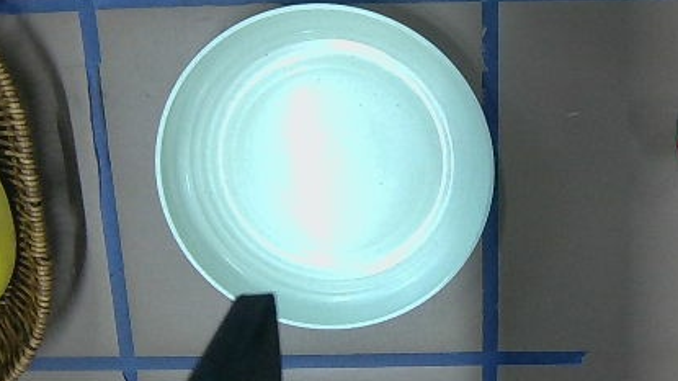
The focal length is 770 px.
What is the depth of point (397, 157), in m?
0.464
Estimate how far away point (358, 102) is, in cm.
45.6
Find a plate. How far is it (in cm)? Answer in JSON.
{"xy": [324, 149], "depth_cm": 46.4}
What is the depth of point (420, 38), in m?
0.432
